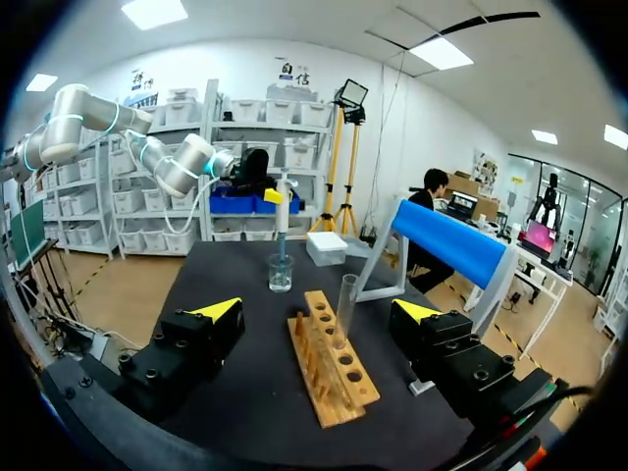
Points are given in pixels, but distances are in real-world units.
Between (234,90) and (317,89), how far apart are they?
3.229ft

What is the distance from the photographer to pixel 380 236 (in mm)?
456

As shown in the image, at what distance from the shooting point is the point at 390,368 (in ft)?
0.998

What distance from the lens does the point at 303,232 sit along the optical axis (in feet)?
7.651

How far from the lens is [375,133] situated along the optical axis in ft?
8.075

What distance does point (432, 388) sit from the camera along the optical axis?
245mm

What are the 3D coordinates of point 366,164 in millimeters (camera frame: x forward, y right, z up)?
(2573, 632, 854)

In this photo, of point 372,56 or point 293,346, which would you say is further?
point 372,56

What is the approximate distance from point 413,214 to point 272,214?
166.2 centimetres

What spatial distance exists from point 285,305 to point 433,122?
11.338 ft

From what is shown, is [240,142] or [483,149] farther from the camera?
[483,149]

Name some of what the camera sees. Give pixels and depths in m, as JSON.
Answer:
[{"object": "test tube", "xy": [346, 301], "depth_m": 0.231}]

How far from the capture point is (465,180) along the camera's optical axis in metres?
2.802

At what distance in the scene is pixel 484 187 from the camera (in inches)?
134.68

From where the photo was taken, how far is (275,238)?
81.03 inches

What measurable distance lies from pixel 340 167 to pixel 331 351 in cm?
240.4

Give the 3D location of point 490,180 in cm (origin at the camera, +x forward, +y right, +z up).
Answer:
(341.4, 392.4, 113.0)

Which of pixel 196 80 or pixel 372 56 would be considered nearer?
pixel 196 80
